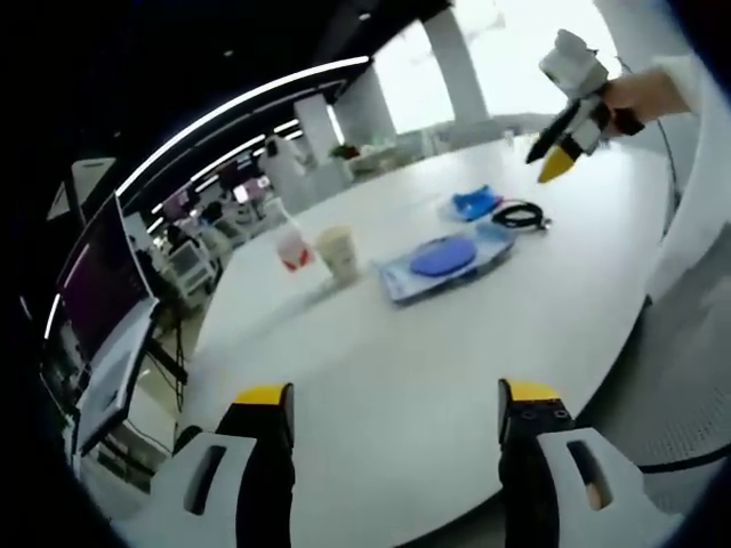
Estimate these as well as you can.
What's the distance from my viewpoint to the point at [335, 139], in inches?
198.1
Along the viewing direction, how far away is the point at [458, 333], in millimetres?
253
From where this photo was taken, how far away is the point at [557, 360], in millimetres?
181
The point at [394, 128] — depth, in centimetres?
405.7
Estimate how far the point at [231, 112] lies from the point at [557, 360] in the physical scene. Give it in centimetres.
548.3
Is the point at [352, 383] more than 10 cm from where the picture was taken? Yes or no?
yes
